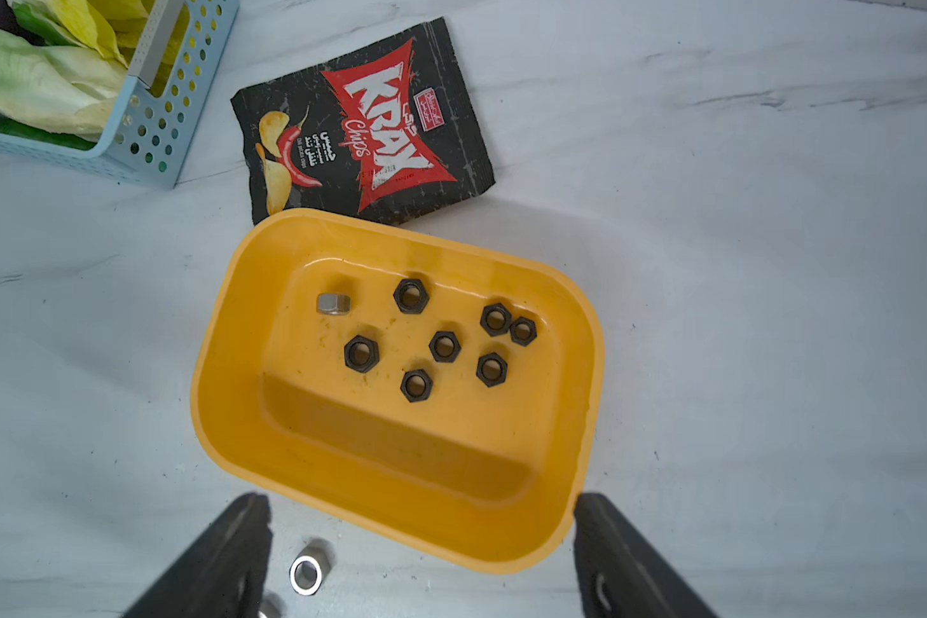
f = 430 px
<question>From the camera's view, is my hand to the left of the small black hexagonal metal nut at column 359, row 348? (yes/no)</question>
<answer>no</answer>
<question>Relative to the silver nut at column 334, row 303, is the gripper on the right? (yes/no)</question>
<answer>yes</answer>
